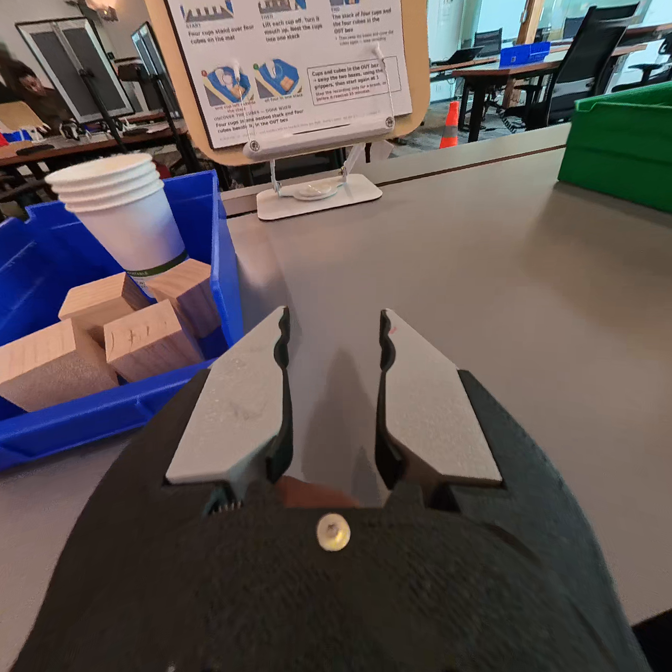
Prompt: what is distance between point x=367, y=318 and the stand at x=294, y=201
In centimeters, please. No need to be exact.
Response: I get 36cm.

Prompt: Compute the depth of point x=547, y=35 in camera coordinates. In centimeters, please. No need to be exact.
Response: It's about 449cm away.

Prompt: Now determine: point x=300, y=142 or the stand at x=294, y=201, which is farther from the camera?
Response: The farther one is the stand at x=294, y=201.

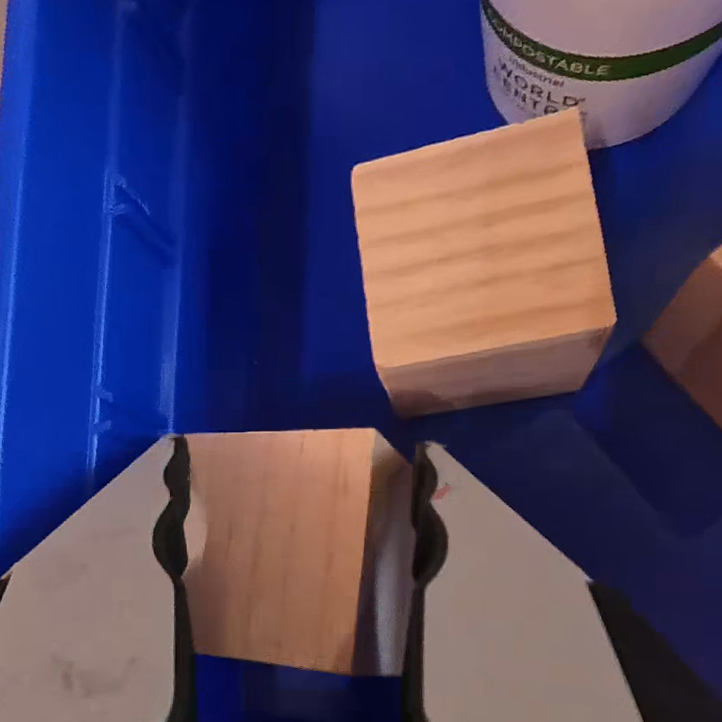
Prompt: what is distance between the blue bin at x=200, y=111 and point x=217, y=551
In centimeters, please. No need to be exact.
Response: I get 12cm.

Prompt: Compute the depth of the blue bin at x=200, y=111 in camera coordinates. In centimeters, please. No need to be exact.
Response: It's about 19cm away.

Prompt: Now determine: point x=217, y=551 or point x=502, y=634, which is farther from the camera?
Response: The farther one is point x=217, y=551.

